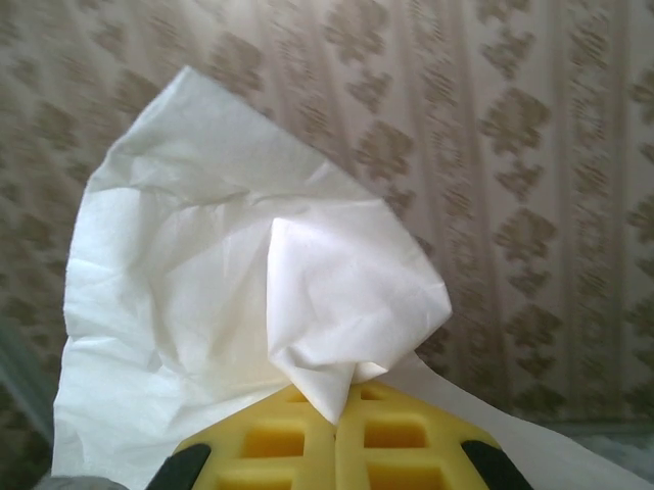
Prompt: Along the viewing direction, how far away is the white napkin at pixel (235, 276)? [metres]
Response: 0.081

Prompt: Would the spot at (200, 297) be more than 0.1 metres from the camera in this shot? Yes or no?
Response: no

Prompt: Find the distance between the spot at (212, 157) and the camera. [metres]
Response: 0.074

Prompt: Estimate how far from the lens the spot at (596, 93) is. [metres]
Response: 0.397

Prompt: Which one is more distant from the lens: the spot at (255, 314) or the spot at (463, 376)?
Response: spot at (463, 376)

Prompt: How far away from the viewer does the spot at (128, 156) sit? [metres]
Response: 0.073

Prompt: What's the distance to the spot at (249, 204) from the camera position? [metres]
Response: 0.078

